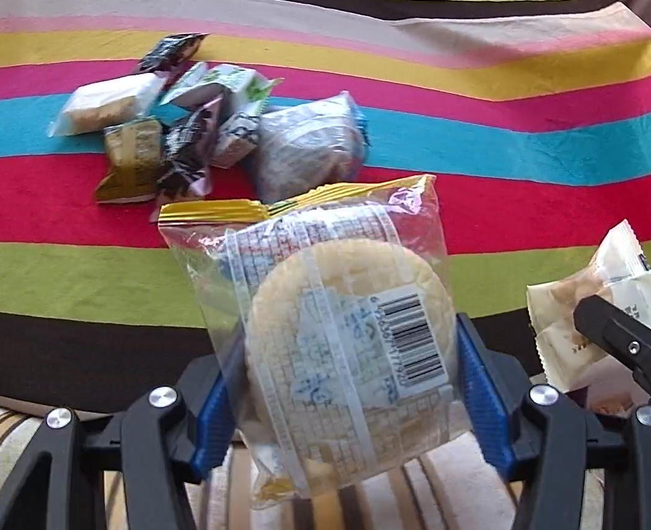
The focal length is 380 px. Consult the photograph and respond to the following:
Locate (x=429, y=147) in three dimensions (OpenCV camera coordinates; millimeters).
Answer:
(81, -91, 279)

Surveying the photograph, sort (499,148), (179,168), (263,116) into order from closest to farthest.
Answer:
(179,168) < (263,116) < (499,148)

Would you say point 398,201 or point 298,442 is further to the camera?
point 398,201

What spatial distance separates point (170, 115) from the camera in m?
0.220

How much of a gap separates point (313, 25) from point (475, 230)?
263mm

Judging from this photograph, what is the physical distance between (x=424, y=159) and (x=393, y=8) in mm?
248

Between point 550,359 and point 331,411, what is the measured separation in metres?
0.129

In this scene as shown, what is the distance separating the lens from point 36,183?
0.189m

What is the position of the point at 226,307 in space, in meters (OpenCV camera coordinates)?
(-0.025, 0.011, 0.094)

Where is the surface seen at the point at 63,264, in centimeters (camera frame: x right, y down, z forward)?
(-14.5, 0.4, 17.4)

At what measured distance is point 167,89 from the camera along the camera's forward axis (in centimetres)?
23.6

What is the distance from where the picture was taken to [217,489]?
0.131m

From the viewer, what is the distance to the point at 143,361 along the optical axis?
16.5 centimetres

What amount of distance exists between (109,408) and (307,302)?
0.127 metres

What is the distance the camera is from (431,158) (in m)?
0.273

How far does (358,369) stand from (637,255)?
148mm

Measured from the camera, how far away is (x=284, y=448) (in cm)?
9.2

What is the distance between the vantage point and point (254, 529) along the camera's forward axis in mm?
117

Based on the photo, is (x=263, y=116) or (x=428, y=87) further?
(x=428, y=87)

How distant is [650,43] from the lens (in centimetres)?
25.5

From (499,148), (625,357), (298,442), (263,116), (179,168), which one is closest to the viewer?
(298,442)

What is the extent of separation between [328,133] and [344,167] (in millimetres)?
21
